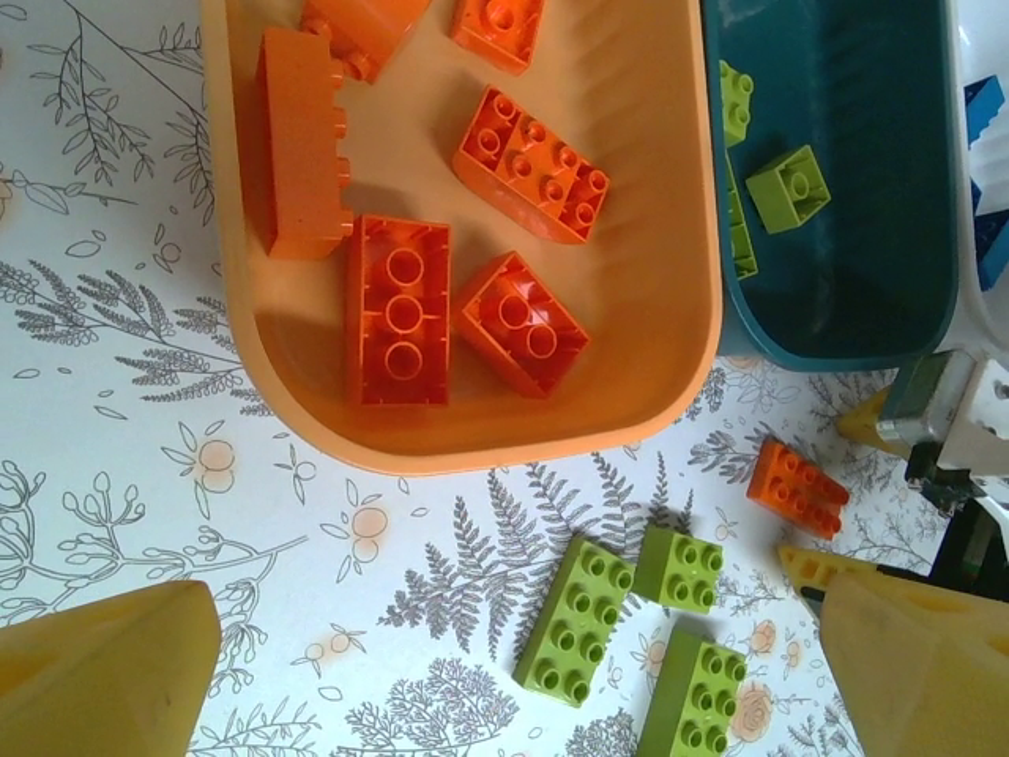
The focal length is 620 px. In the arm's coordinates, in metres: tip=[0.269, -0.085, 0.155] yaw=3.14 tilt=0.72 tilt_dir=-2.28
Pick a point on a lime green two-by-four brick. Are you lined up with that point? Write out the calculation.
Lime green two-by-four brick: pixel (562, 655)
Where the gripper would land if lowered straight down: (323, 503)
Error right in the picture ≈ 0.094 m
Error up in the picture ≈ -0.069 m
Picture right, in the arm's axes = (cos(yaw), sin(yaw)) = (cos(3.14), sin(3.14)) = (-1.000, 0.002)
Picture up, in the arm's axes = (-sin(yaw), cos(yaw)) = (-0.002, -1.000)
Move = error right × picture right + error up × picture up = 0.094 × (-1.000, 0.002) + (-0.069) × (-0.002, -1.000) = (-0.094, 0.069) m
New position = tip + move = (0.269, -0.085) + (-0.094, 0.069) = (0.175, -0.016) m
Length of the move = √((-0.094)² + 0.069²) = 0.117 m
Lined up (within 0.02 m)? 0.117 ≥ 0.02, so no
